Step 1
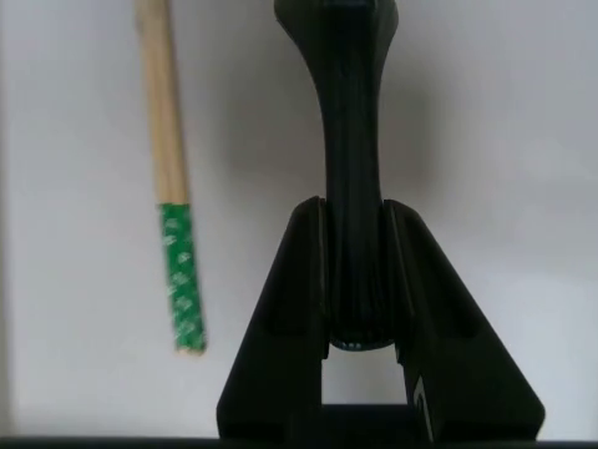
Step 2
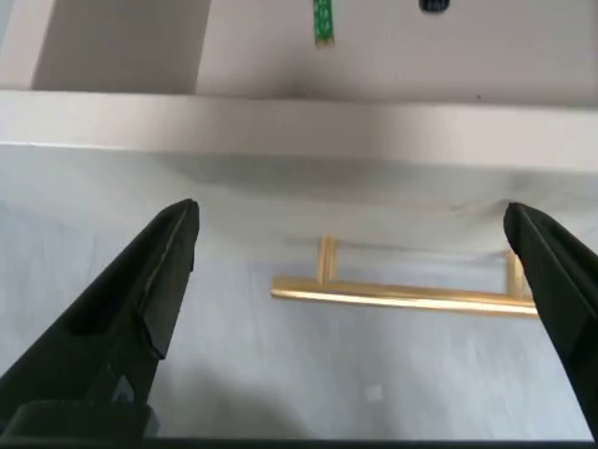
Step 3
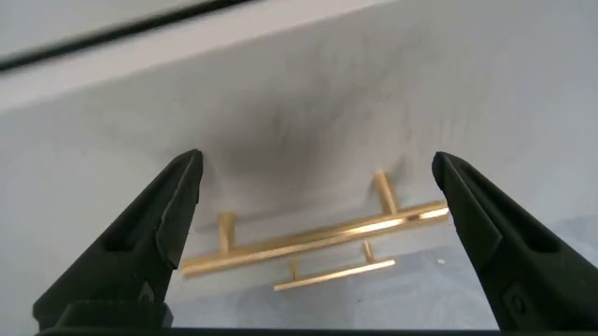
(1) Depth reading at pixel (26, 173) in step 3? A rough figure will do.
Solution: Approx. 6 in.
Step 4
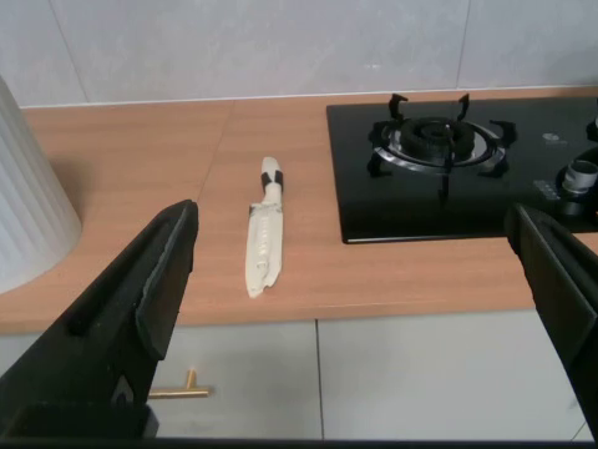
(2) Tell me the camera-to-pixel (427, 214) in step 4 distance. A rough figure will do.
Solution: Approx. 20 in.
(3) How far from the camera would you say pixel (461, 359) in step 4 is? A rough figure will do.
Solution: Approx. 20 in.
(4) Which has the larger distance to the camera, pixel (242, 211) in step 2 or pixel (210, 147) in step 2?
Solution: Pixel (242, 211) in step 2.
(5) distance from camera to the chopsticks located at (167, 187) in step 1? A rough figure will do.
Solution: Approx. 8 in.
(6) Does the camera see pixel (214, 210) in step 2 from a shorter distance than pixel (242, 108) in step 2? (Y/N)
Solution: N.
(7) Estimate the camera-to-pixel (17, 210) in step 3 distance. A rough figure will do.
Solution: Approx. 6 in.
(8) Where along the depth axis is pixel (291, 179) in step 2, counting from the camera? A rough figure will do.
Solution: Approx. 6 in.
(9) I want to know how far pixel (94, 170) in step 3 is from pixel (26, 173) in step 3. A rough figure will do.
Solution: Approx. 1 in.
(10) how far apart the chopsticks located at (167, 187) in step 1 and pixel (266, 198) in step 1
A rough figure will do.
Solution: Approx. 2 in.
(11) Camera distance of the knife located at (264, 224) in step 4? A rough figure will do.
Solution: Approx. 19 in.
